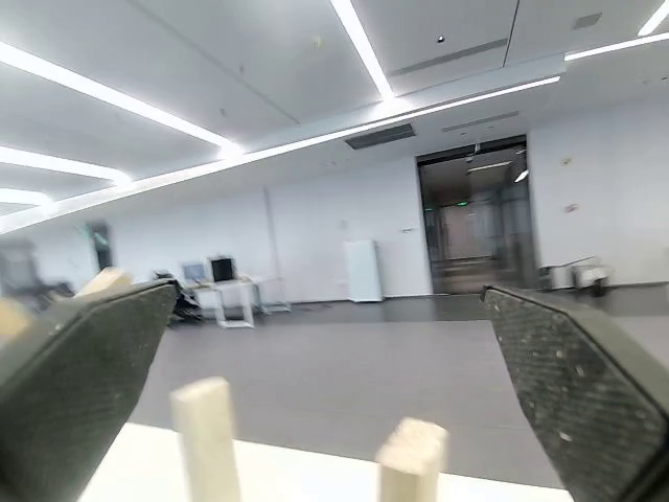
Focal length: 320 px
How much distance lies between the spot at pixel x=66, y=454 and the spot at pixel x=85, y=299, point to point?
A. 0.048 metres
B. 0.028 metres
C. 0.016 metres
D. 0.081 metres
B.
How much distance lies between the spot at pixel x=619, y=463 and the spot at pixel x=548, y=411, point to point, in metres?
0.019 metres
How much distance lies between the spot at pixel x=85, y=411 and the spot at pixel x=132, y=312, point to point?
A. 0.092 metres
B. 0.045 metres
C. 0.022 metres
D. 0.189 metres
C.
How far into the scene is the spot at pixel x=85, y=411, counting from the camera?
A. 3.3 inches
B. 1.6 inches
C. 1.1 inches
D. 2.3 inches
D.
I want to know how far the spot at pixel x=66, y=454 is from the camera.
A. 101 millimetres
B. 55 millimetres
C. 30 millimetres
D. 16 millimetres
B.
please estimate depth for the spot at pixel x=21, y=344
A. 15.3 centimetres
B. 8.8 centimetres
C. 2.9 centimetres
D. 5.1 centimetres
D.
